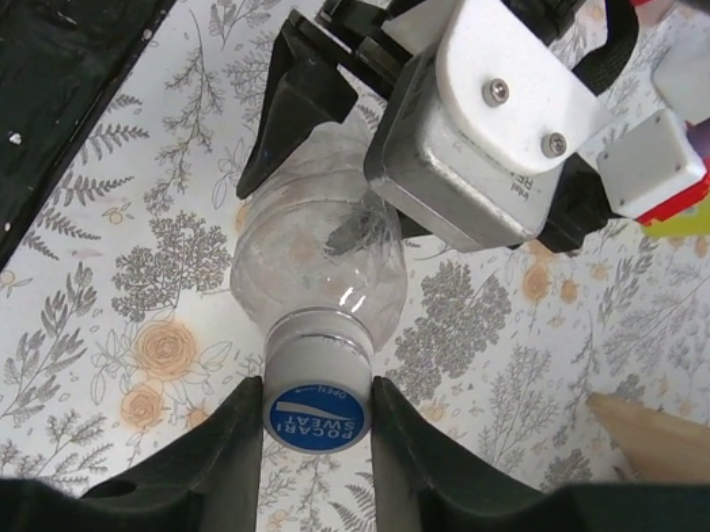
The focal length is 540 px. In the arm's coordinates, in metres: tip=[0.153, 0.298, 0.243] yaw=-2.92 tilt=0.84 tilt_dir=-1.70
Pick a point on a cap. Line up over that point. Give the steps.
Cap: at (316, 396)
Where the gripper would land: (318, 389)
Error right in the image: about -0.006 m
Error up in the image: about 0.002 m
Image right, in the arm's axes = (cos(yaw), sin(yaw)) = (cos(-2.92), sin(-2.92)) = (-0.976, -0.220)
Image up, in the arm's axes = (-sin(yaw), cos(yaw)) = (0.220, -0.976)
Move = error right * image right + error up * image up = -0.006 * (-0.976, -0.220) + 0.002 * (0.220, -0.976) = (0.006, -0.001) m
Target = tip + move = (0.153, 0.298) + (0.006, -0.001) = (0.159, 0.297) m
Length of the move = sqrt(0.006^2 + (-0.001)^2) = 0.006 m
Lined up before moving (within 0.02 m)? 0.006 < 0.02, so yes
